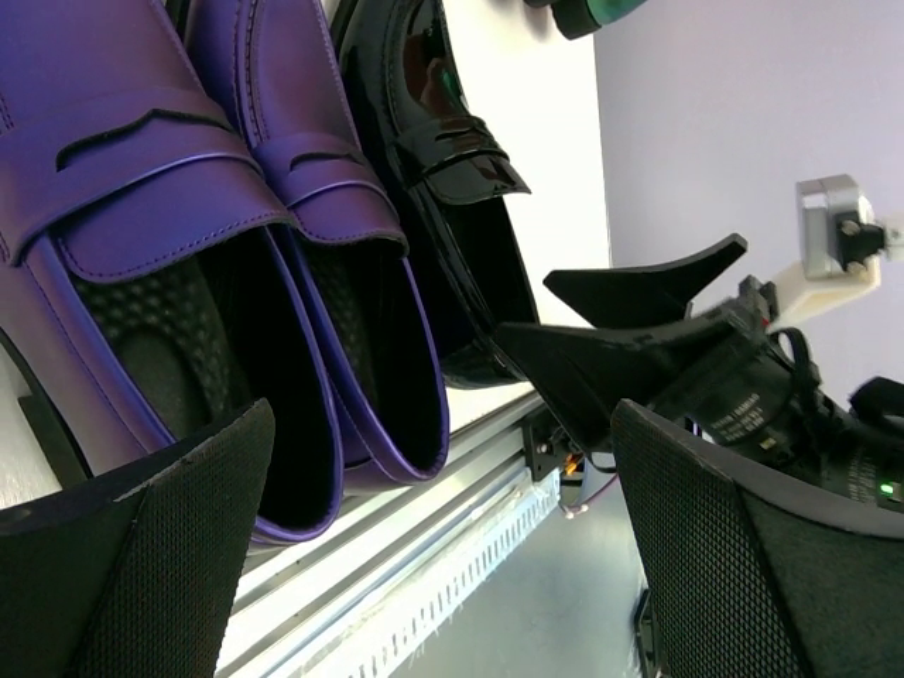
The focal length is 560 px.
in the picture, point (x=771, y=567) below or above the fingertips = Below.
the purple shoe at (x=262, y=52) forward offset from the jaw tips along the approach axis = 171 mm.
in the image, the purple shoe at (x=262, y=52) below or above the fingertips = Above.
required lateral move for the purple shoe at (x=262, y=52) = Left.
